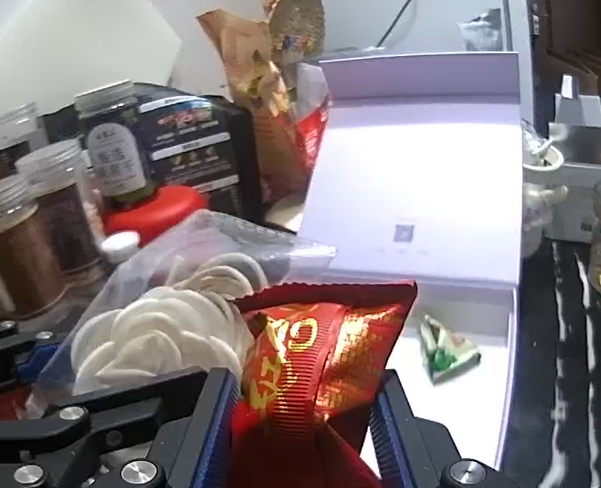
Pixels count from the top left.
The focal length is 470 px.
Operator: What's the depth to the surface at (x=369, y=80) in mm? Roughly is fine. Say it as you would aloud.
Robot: Five hundred fourteen millimetres
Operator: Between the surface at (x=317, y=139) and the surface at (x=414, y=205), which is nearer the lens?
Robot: The surface at (x=414, y=205)
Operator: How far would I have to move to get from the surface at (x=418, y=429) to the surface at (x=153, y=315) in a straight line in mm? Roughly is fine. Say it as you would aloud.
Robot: Ninety millimetres
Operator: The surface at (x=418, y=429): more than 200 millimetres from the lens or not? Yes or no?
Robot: No
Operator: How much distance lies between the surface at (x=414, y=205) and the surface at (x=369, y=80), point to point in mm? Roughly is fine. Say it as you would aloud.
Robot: One hundred sixty-six millimetres
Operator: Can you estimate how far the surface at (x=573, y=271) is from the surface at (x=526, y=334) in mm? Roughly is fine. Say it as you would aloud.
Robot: One hundred thirty-seven millimetres
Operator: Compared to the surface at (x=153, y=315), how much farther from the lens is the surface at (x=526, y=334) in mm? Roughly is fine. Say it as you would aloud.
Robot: Two hundred sixty-four millimetres
